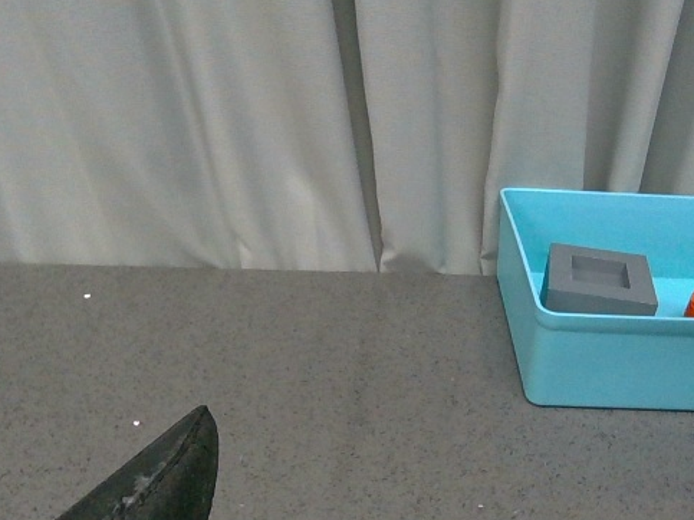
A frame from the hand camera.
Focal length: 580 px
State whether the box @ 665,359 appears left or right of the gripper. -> Right, as far as I can tell.
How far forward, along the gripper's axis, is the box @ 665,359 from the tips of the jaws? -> 11.6 inches or so.
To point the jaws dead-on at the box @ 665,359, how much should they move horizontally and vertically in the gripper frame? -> It's 8.0 inches to the right and 7.5 inches down.
